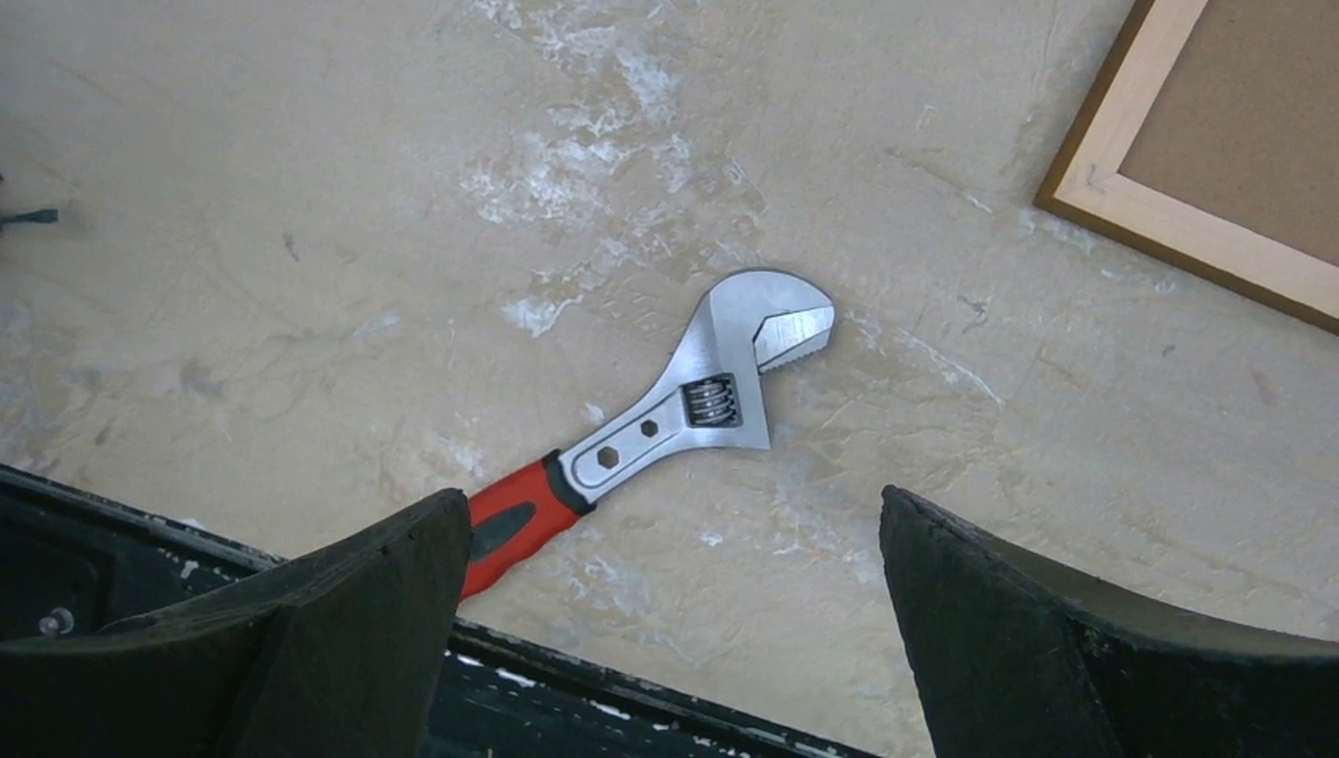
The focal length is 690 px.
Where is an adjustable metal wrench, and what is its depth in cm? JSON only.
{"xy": [760, 322], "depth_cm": 25.5}
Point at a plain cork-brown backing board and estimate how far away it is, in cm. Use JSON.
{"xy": [1192, 174], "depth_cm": 23.2}
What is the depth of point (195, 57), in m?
0.286
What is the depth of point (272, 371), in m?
0.302
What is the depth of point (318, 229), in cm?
28.9
